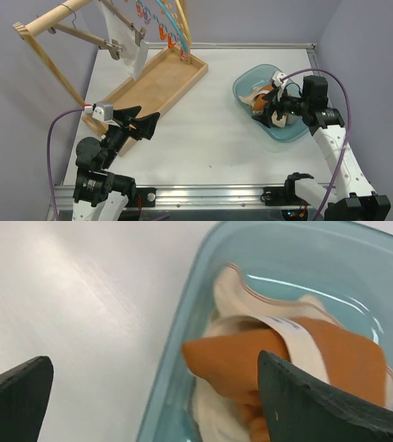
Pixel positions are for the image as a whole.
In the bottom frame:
**Question:** What's the depth of the teal tub at (173, 331) in this frame?
**Answer:** 31.2 cm

**Question:** Does the end effector have to travel left to line up with the teal tub at (173, 331)? Yes or no?
**Answer:** no

